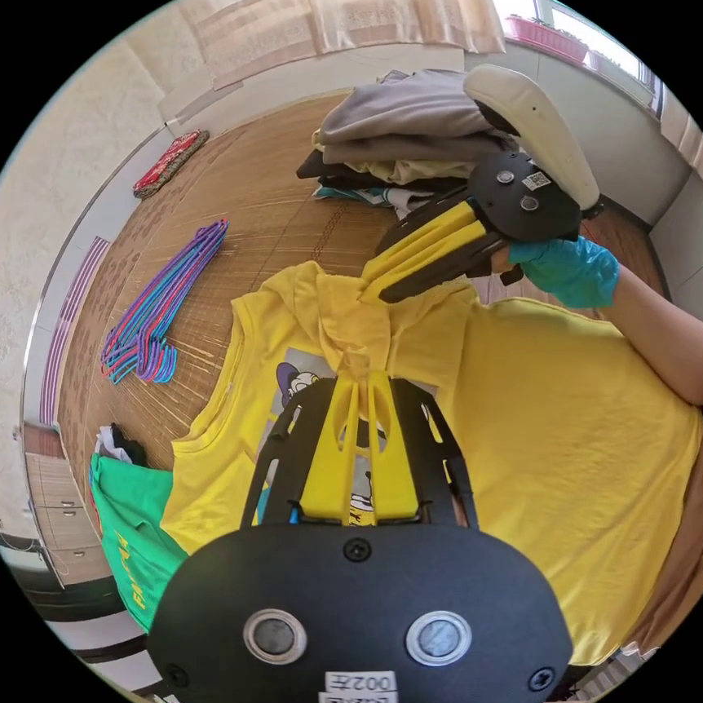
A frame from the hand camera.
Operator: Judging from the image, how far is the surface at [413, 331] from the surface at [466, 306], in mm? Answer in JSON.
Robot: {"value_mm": 84}
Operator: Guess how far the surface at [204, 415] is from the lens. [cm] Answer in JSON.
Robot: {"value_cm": 35.1}
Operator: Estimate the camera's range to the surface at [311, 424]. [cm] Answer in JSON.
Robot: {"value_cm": 8.7}
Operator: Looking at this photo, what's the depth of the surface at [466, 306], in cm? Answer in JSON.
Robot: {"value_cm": 29.1}
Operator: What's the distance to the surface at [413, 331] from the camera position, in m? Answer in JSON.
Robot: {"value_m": 0.301}
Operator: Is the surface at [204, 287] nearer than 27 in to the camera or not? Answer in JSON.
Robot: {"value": true}
